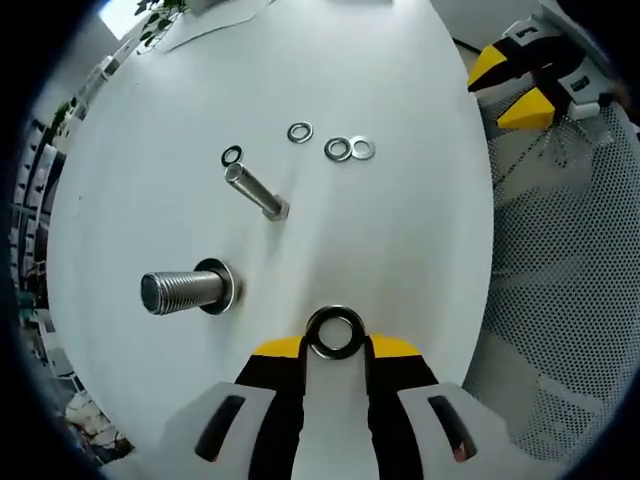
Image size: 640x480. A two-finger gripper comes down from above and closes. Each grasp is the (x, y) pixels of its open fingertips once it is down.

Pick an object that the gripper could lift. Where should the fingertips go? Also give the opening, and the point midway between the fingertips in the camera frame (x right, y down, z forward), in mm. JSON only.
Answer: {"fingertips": [[224, 188], [301, 204]], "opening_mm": 47, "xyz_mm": [-38, -25, 105]}

